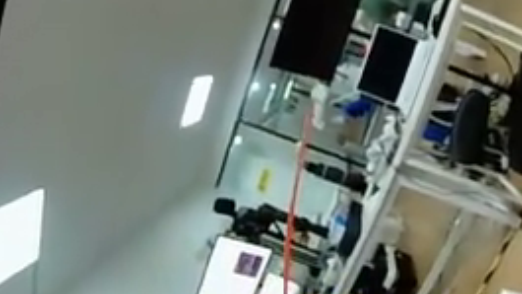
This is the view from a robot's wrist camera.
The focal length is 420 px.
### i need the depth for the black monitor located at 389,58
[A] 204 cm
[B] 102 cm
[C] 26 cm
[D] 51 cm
A

